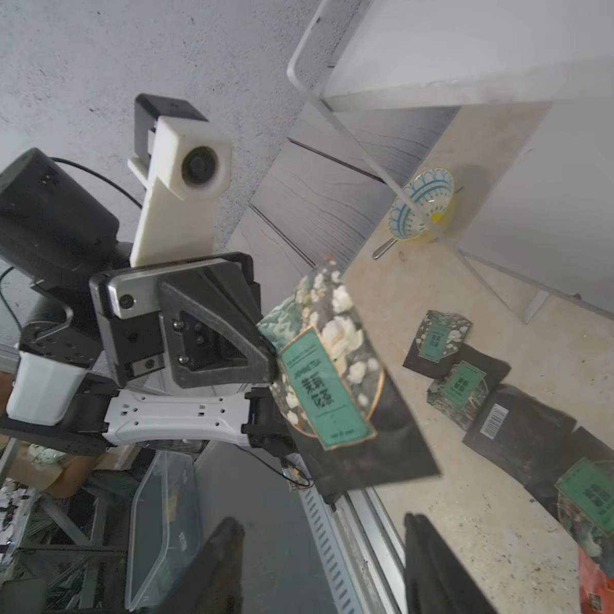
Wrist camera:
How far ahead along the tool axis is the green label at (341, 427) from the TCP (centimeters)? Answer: Roughly 5.2 centimetres.
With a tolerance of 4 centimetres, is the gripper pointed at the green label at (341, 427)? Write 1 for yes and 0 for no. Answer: 1
